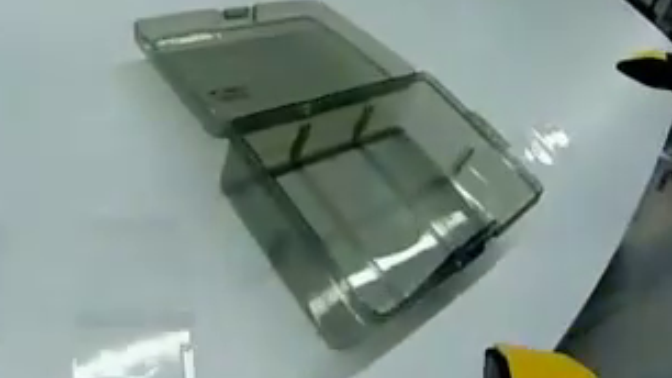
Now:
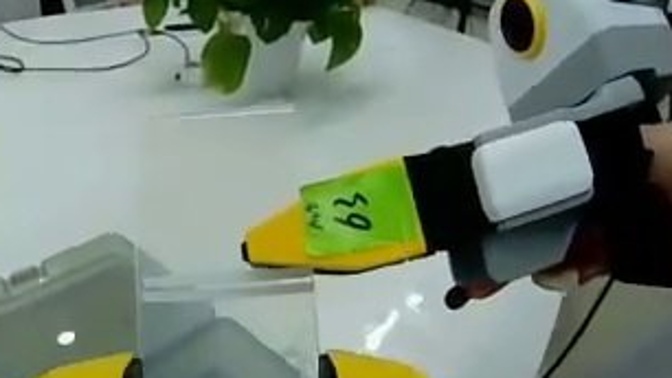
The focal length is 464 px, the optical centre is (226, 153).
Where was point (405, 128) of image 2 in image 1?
[530, 14]
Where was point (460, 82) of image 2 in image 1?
[575, 0]
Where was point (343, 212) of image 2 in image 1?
moved
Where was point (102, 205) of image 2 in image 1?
out of view
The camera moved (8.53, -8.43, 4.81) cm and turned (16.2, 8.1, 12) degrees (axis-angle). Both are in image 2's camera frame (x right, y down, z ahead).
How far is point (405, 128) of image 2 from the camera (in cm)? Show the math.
In image 1: (530, 14)
Lens distortion: too large to triangulate
Depth by eye ~ 66.0 cm
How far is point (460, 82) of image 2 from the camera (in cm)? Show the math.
In image 1: (575, 0)
Lens distortion: too large to triangulate
Depth by eye ~ 93.5 cm
